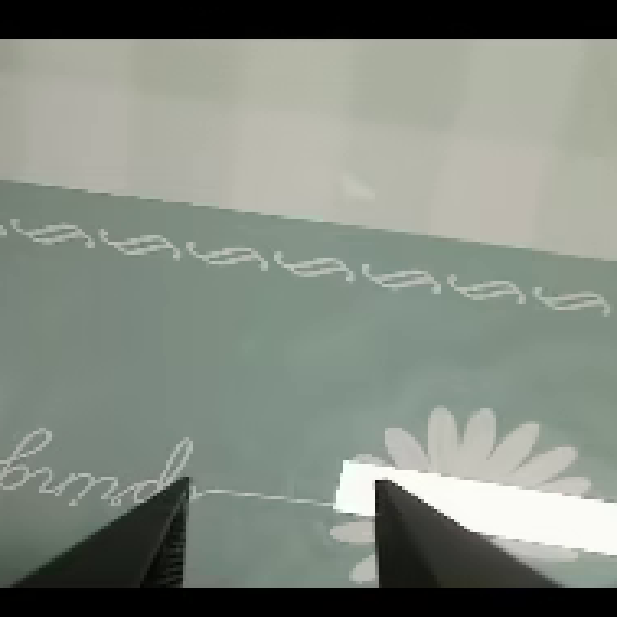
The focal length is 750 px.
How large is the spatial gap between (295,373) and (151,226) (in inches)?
3.51

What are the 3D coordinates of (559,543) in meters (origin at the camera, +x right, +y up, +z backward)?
(0.123, -0.115, -0.367)

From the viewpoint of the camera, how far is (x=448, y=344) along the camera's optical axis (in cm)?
32.8

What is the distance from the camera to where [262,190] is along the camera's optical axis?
29.9cm

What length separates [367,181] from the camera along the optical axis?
29.9 cm

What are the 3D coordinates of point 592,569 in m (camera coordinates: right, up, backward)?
(0.141, -0.130, -0.372)

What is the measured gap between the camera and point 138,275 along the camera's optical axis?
1.020 feet

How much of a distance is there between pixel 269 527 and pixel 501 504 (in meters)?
0.112

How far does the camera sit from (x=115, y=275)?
1.019 ft

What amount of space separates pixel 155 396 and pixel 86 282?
60 mm

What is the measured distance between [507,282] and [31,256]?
198mm

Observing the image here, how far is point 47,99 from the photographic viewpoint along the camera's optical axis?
28.2 cm

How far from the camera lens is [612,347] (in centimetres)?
33.0

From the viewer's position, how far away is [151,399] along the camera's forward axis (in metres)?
0.333

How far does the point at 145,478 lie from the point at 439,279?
16.4cm

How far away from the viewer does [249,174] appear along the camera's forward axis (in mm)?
296

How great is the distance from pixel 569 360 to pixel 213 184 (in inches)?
6.75

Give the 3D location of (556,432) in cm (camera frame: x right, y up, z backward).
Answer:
(11.4, -5.7, -34.6)
